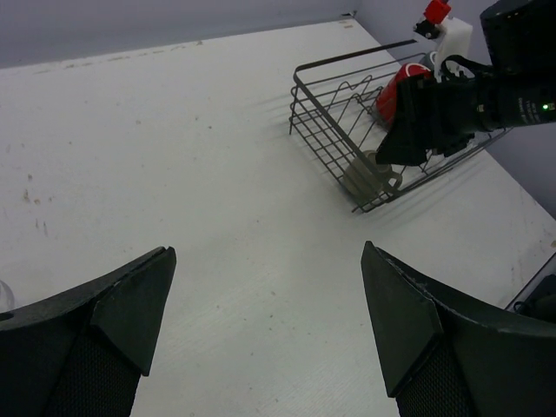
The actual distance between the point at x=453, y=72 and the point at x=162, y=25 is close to 51.4 centimeters.
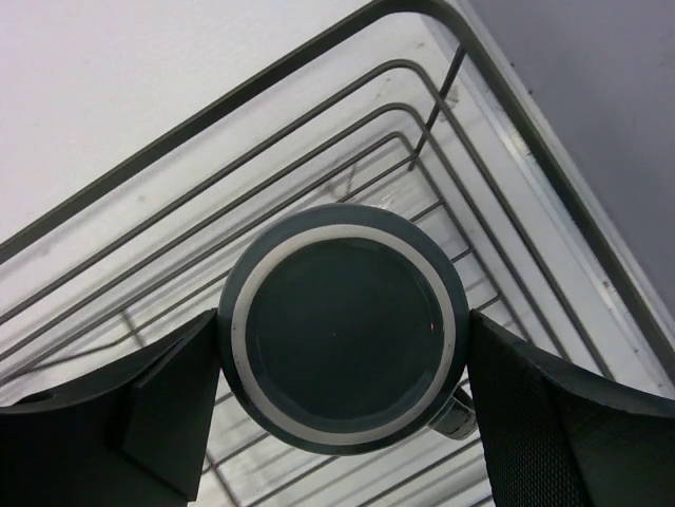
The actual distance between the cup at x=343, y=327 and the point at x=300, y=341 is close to 1.4 centimeters.
